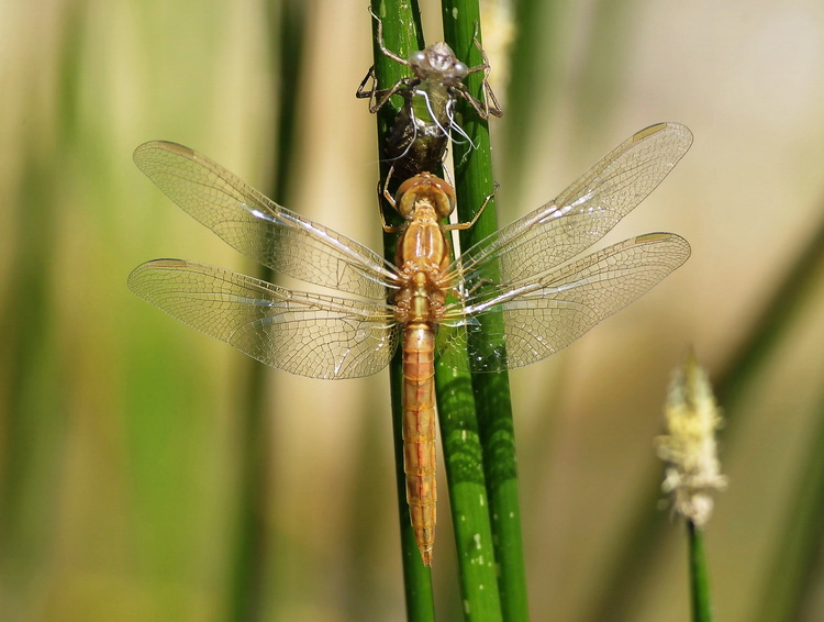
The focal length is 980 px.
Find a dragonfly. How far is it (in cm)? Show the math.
Location: (414, 281)
Edges: (137, 295), (687, 255)
Apparent span = sqrt((687 - 137)^2 + (295 - 255)^2) = 551 px
Actual span: about 5.8 cm
Depth = focal length * actual span / apparent span = 980 * 5.8 / 551 = 10.3 cm
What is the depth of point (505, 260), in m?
0.104
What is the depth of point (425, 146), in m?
0.092
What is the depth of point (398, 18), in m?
0.087
